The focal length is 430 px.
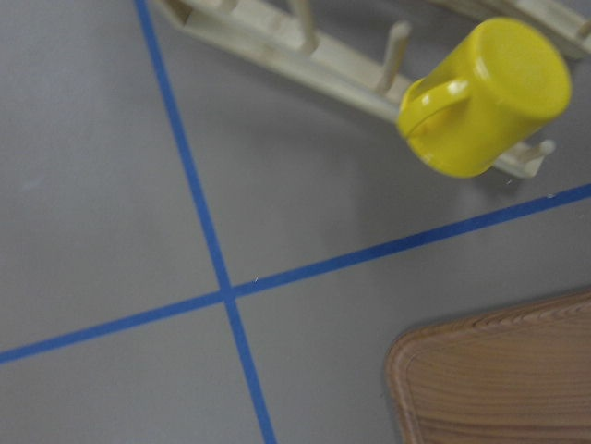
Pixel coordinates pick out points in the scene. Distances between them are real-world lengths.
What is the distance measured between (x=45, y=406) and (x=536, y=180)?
0.450m

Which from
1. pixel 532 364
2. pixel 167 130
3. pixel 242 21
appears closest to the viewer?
pixel 242 21

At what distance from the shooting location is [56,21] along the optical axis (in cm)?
37.9

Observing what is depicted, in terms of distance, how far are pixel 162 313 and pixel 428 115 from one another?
26.3 centimetres

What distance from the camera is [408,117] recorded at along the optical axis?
246 millimetres

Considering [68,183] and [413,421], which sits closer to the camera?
[413,421]

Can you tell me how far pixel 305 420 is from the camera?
13.64 inches

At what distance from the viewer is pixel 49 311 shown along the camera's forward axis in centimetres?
37.5

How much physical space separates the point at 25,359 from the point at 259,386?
0.211 m

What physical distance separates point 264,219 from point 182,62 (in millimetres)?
151

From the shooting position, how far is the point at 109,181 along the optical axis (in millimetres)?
371

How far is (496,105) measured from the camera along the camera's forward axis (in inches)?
8.83

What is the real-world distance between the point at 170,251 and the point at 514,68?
0.281m

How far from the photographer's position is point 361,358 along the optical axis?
34.2 centimetres

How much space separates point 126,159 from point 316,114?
0.167 meters

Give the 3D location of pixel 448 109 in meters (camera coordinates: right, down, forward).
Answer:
(0.087, -0.065, 0.244)

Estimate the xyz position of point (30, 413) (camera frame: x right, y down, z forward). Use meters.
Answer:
(-0.233, 0.167, 0.376)

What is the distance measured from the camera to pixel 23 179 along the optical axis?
1.249 feet

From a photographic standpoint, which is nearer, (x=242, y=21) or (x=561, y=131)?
(x=242, y=21)

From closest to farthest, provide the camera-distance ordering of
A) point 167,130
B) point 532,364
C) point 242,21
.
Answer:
point 242,21 < point 532,364 < point 167,130

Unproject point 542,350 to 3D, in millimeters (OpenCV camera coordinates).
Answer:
(181, 92, 313)

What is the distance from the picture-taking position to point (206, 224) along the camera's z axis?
36.0 cm
